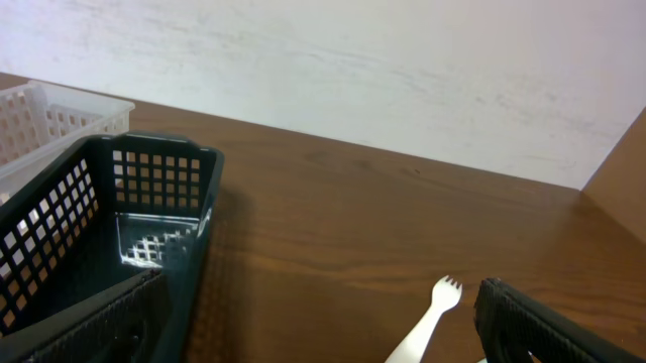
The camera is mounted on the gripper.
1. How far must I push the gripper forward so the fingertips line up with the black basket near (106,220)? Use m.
0.210
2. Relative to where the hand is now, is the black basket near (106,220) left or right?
left
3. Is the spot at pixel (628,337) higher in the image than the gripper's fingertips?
no
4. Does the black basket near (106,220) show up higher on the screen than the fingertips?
yes
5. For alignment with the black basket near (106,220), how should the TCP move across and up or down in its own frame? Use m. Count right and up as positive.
-0.219, -0.103
